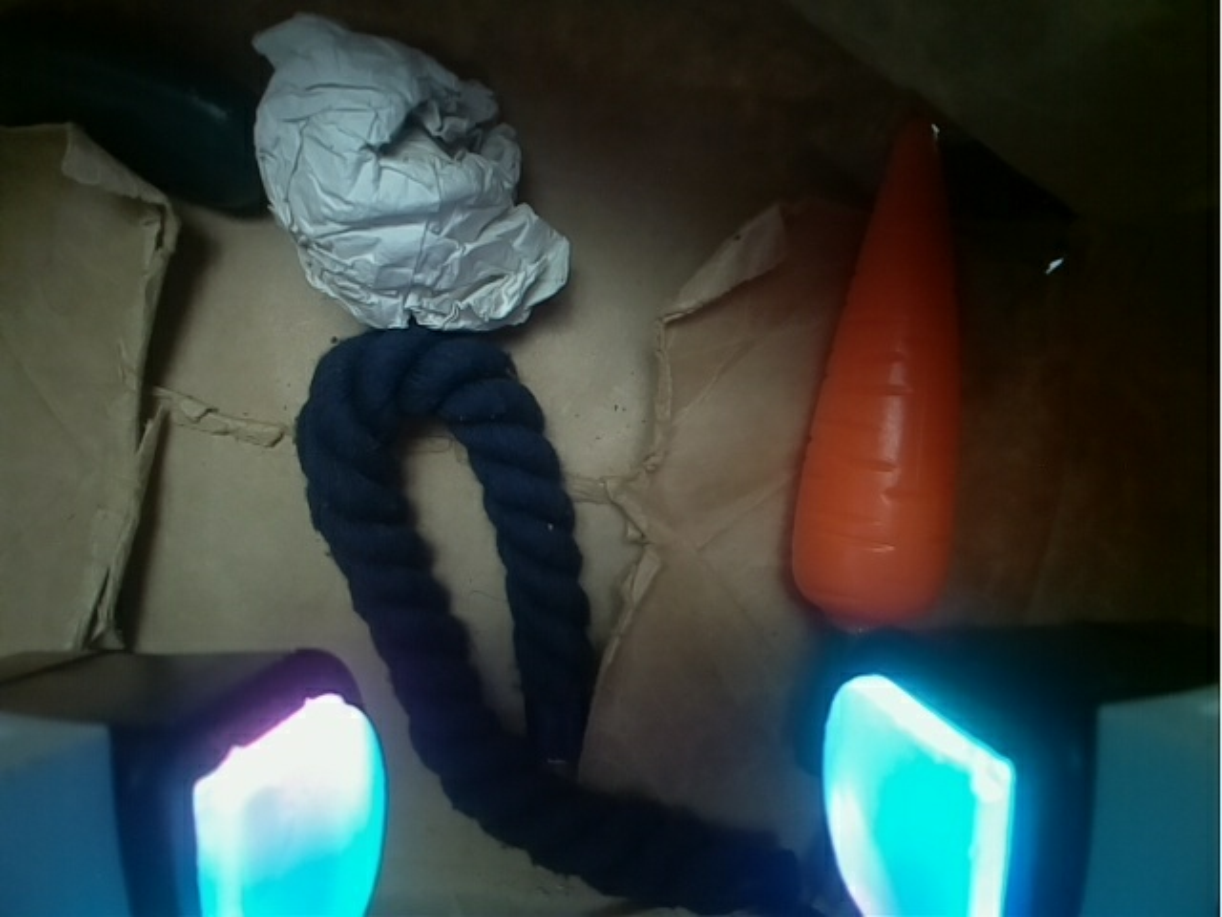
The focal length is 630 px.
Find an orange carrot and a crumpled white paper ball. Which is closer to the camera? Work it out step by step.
Orange carrot: at (883, 413), depth ≈ 12.1 cm
Crumpled white paper ball: at (401, 182), depth ≈ 9.2 cm
Comparison: 9.2 < 12.1
Closer to the camera: crumpled white paper ball
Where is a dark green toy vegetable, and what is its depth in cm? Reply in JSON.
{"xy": [142, 115], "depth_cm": 11.0}
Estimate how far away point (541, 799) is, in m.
0.134
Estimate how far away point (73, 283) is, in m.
0.128
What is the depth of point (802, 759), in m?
0.143
